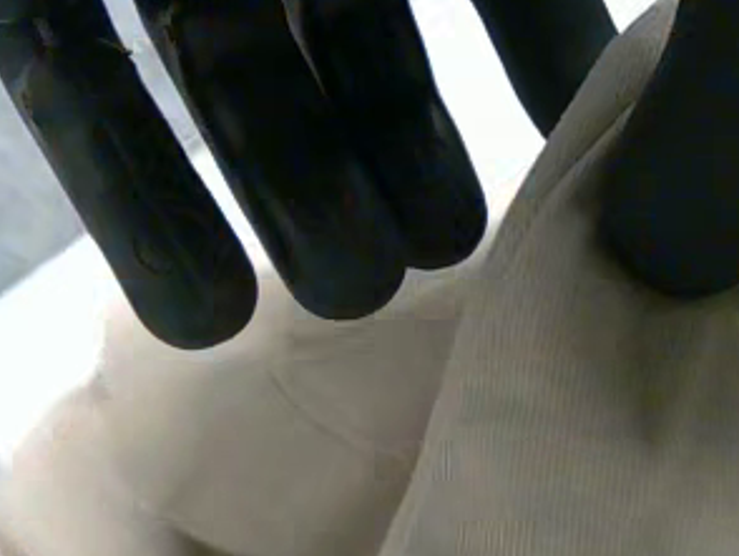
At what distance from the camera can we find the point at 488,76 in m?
0.54

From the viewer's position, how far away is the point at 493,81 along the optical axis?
0.52 m

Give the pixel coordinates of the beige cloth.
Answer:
[707,547]

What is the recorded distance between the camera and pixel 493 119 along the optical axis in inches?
18.53

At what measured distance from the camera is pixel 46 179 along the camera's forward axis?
693 millimetres
